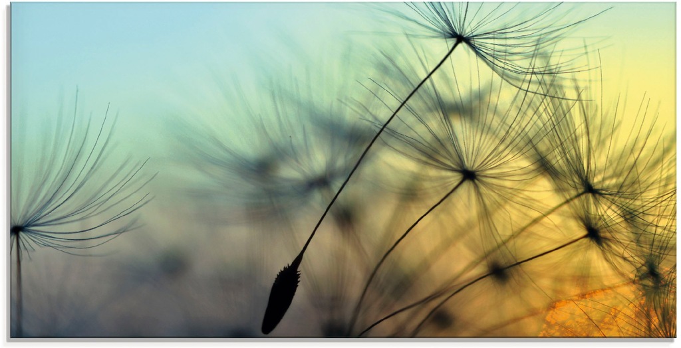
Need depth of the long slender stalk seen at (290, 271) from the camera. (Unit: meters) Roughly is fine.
0.02 m
